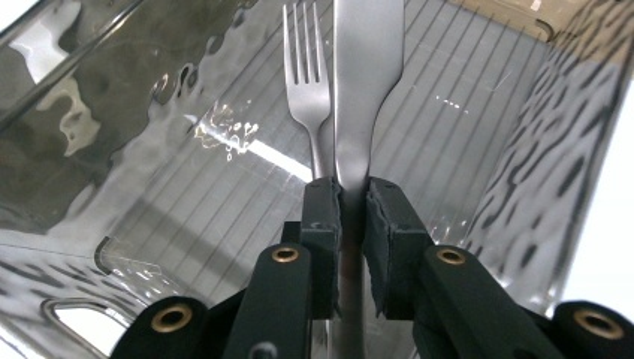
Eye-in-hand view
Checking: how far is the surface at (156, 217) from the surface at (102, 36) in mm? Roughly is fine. It comes to 84 millimeters.
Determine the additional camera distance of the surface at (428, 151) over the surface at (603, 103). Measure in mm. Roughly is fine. Looks like 70 millimeters.
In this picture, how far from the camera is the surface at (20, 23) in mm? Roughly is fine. That's 99 millimeters.
